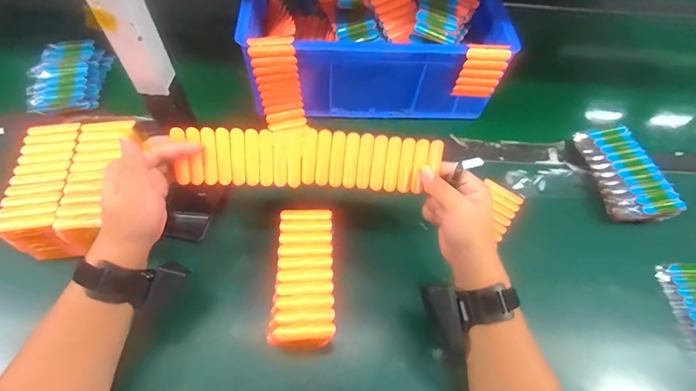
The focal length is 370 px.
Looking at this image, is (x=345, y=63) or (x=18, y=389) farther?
(x=345, y=63)

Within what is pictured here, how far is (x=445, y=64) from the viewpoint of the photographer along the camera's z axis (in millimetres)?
541

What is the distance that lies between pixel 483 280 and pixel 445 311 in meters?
0.051

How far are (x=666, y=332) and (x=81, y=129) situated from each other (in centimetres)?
82.4

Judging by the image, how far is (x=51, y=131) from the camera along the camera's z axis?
478 mm

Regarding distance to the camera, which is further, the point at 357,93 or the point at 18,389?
the point at 357,93

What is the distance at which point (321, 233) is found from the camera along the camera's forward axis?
0.456 meters

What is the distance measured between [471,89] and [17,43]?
1.180 meters

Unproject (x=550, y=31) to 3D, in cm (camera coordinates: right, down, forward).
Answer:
(89.4, -72.5, 162.9)

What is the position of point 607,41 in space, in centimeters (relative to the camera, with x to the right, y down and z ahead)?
(105.7, -62.7, 150.6)

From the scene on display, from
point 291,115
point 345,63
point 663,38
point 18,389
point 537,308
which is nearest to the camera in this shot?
point 18,389

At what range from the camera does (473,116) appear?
632mm

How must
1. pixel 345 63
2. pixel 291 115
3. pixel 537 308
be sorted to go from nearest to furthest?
pixel 345 63 → pixel 291 115 → pixel 537 308

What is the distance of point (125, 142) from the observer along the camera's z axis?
1.143 ft

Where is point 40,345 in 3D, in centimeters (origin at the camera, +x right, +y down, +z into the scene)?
(-29.9, 14.6, 35.9)

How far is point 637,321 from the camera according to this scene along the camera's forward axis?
54.3 centimetres

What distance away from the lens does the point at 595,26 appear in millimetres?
1516

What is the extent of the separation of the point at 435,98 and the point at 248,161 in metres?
0.339

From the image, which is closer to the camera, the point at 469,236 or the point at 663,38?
the point at 469,236

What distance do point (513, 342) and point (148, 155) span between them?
1.591ft

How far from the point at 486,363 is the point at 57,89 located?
2.584ft

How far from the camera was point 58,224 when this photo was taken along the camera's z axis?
1.357 ft

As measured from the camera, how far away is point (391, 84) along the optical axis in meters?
0.589
